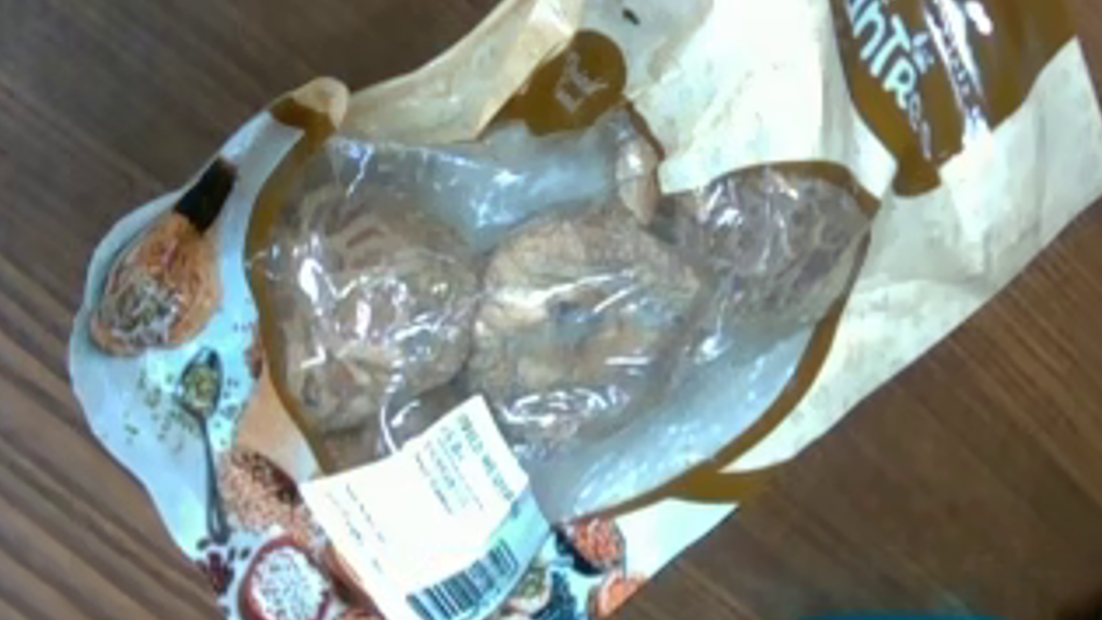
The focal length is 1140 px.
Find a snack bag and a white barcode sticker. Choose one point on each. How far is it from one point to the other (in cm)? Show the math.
Snack bag: at (533, 281), depth ≈ 20.9 cm
White barcode sticker: at (432, 516), depth ≈ 21.5 cm
Difference across the image ≈ 4.8 cm
Depth difference = 21.5 − 20.9 = 0.6 cm
Distance = √(difference across the image² + depth difference²) = √(4.8² + 0.6²) = 4.8 cm
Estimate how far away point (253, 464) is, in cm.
21.1
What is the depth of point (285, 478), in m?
0.211
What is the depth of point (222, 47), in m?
0.219
